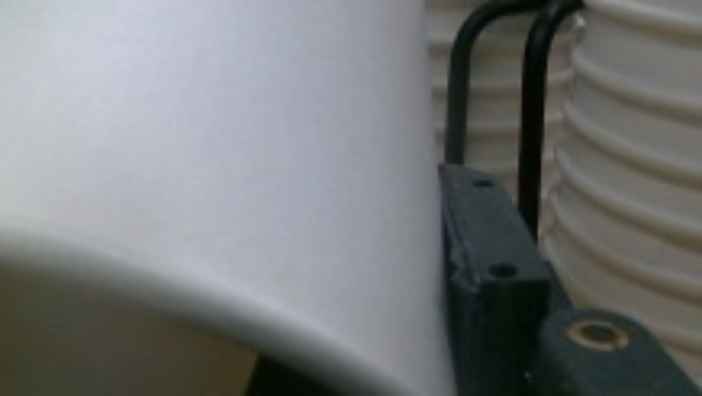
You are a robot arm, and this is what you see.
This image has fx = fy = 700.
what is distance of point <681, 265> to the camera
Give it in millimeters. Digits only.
162
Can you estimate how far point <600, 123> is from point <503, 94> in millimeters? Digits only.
54
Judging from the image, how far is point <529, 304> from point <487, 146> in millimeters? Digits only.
159
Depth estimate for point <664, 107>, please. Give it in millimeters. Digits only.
154
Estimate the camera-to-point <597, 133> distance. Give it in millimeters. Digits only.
172
